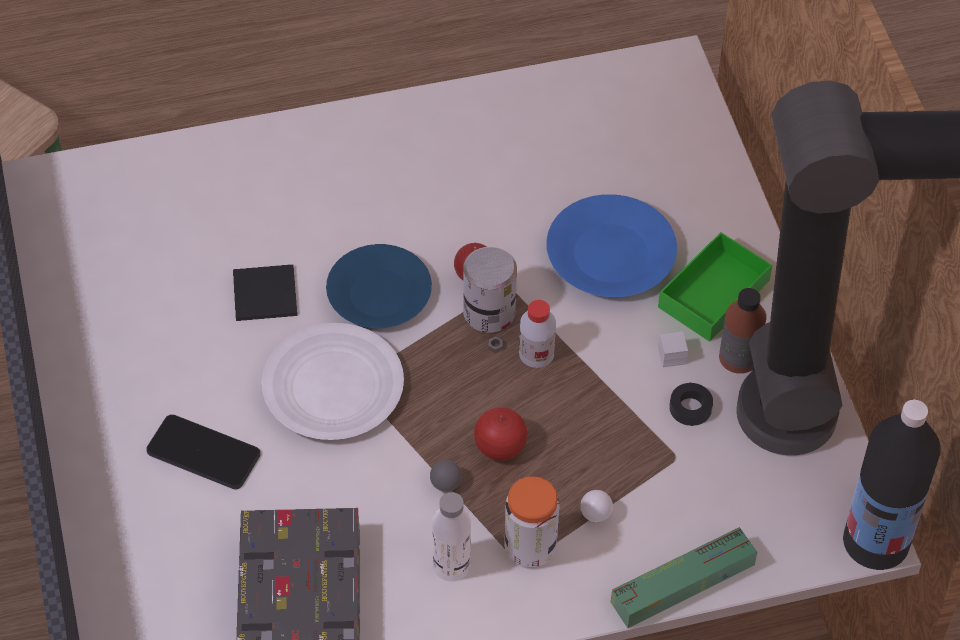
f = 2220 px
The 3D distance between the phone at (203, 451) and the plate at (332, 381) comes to 0.2 meters.
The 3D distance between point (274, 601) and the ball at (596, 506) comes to 0.4 meters.
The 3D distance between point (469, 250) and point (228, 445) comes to 0.4 meters.
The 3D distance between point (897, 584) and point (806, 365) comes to 0.5 meters.
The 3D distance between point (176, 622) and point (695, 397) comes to 0.8 meters.
